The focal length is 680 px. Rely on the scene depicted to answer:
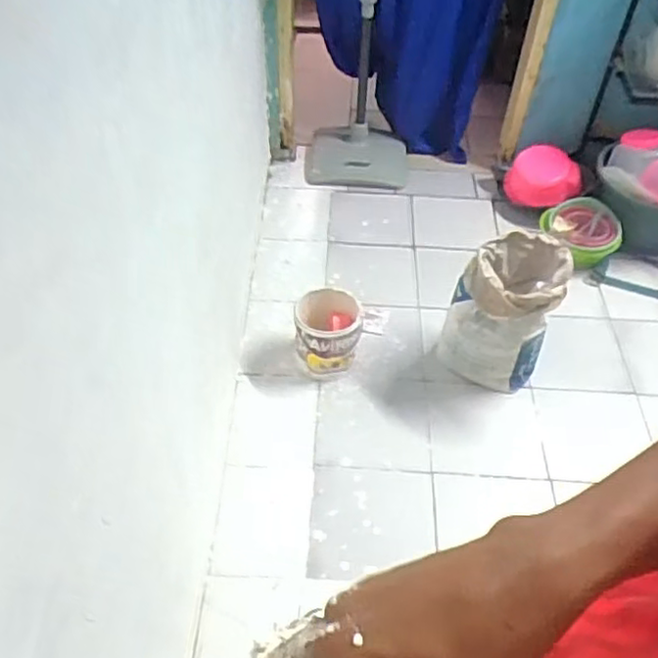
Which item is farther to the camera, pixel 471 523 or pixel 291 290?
pixel 291 290

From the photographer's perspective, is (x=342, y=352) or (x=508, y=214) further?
(x=508, y=214)

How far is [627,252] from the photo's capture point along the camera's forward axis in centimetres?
204.0

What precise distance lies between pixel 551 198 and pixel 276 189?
2.937 ft

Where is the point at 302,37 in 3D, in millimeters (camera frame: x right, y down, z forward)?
(-104, -1124, 2629)

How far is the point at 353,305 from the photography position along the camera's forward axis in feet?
5.80

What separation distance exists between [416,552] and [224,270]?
0.93 metres

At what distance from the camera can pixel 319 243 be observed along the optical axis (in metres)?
2.17

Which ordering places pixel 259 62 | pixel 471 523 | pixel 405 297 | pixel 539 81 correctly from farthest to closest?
pixel 539 81 → pixel 405 297 → pixel 259 62 → pixel 471 523

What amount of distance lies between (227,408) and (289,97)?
105.1cm

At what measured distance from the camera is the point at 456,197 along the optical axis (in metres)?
2.29

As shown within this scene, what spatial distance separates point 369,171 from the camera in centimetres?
231.9

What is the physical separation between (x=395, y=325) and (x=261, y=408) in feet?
1.46

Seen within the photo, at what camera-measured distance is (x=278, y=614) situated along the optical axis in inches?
55.90

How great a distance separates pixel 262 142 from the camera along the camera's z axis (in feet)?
7.09

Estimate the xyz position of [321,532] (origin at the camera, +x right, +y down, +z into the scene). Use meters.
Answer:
(-0.016, 0.451, 1.514)

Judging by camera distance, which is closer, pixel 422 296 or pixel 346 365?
pixel 346 365

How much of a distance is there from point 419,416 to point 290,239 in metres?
0.76

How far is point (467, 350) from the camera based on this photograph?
1.73 meters

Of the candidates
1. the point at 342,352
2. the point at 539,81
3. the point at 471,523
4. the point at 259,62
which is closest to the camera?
the point at 471,523

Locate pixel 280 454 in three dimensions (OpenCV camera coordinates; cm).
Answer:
(-12.6, 32.6, 176.7)

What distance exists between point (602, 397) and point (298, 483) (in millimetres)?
833

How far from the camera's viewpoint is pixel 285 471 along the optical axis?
5.761ft
